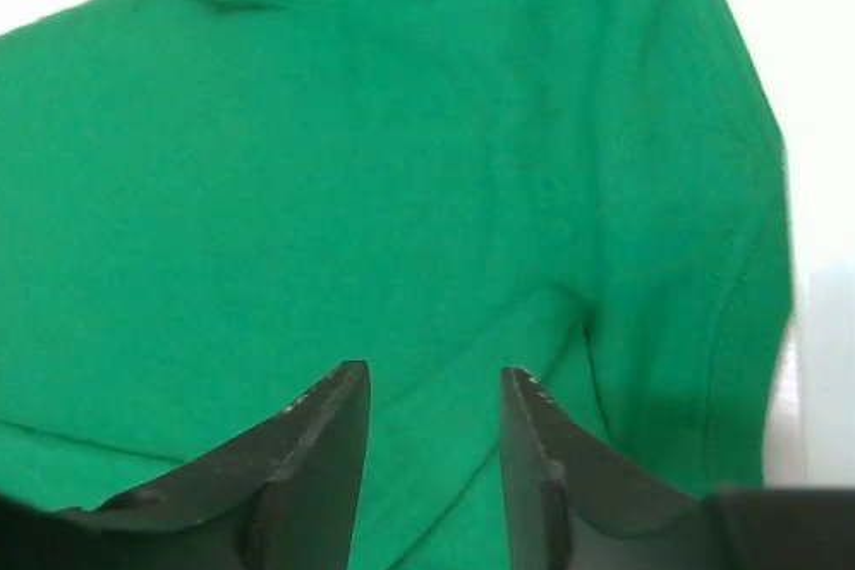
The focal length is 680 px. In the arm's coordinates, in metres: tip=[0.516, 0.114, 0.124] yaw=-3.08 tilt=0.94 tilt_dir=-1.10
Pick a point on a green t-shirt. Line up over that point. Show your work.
Green t-shirt: at (445, 136)
Where the gripper would land: (587, 344)
Offset right in the picture ~ -0.058 m
Offset up in the picture ~ 0.080 m
Picture right, in the arm's axes = (cos(yaw), sin(yaw)) = (cos(-3.08), sin(-3.08)) = (-0.998, -0.062)
Picture up, in the arm's axes = (-sin(yaw), cos(yaw)) = (0.062, -0.998)
Move = offset right * picture right + offset up * picture up = -0.058 * (-0.998, -0.062) + 0.080 * (0.062, -0.998) = (0.063, -0.076) m
Goal = tip + move = (0.516, 0.114) + (0.063, -0.076) = (0.579, 0.038) m
Length of the move = sqrt(0.063**2 + (-0.076)**2) = 0.099 m
Lined up to begin with (within 0.02 m)? 0.099 >= 0.02, so no
